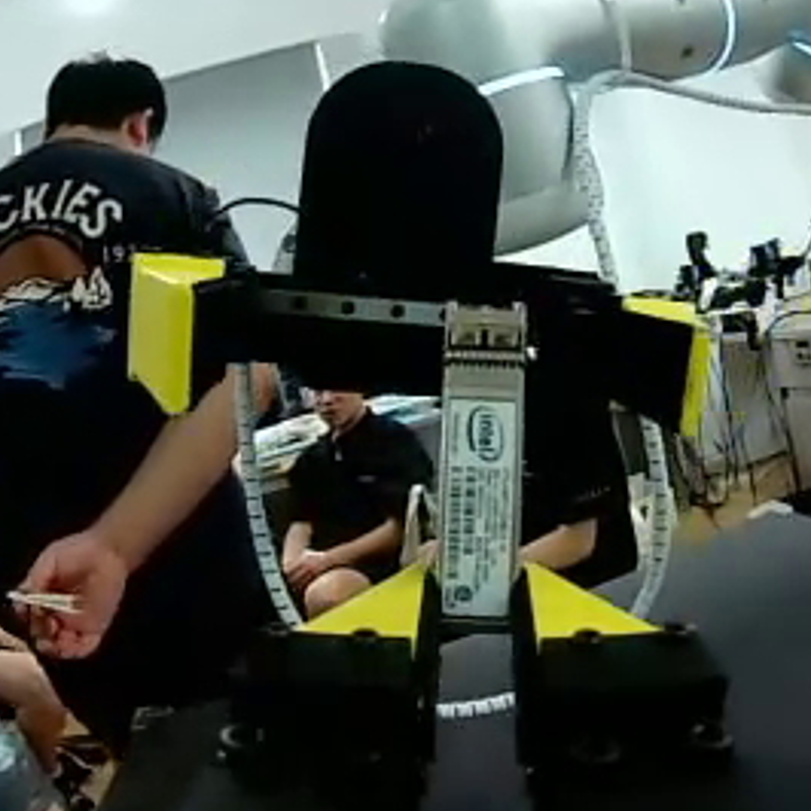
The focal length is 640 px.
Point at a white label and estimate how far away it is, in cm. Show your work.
Position in the image: (474, 525)
Opposite edges: (476, 614), (484, 400)
Size in the image = √((484 − 476)² + (614 − 400)²) = 214 px
Actual size ≈ 4.2 cm
Distance from the camera = focal length × actual size ÷ size in the image = 640 × 4.2 ÷ 214 = 12.6 cm
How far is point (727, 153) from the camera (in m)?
3.084
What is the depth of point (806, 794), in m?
0.236
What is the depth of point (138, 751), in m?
0.418
